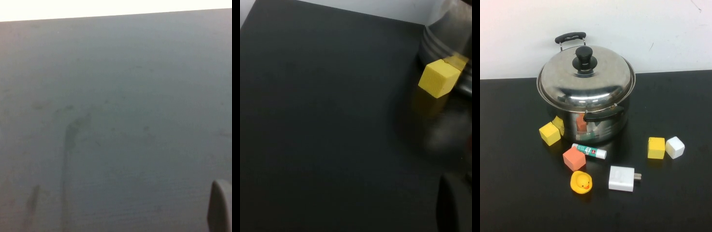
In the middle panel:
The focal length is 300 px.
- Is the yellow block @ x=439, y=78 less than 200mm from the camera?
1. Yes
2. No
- 2
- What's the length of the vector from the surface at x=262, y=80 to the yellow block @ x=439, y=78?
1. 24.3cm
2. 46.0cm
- 1
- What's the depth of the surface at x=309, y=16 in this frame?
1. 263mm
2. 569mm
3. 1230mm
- 2
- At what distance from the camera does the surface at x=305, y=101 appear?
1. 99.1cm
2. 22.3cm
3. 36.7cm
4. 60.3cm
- 3
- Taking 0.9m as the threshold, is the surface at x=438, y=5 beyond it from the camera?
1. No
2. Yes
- 1
